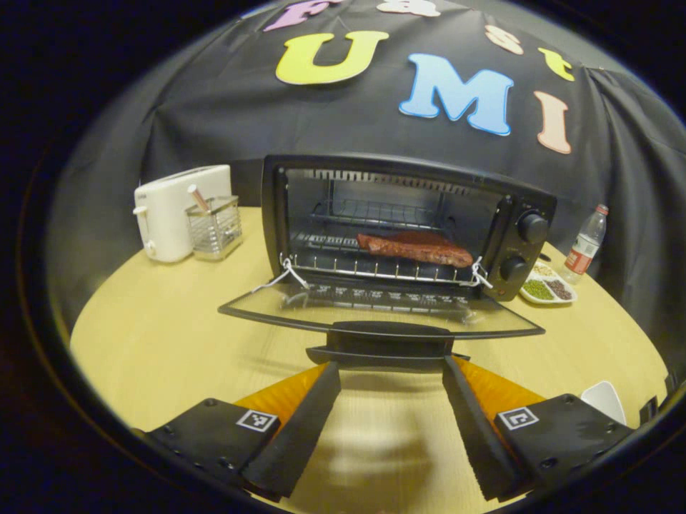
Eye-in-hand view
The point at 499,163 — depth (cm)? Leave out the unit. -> 53.9
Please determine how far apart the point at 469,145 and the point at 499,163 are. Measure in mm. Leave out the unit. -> 122
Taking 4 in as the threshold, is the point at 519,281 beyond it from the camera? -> Yes.
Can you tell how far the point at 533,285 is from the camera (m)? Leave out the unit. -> 0.322
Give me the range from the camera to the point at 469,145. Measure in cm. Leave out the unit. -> 53.7
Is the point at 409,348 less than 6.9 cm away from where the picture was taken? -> No.
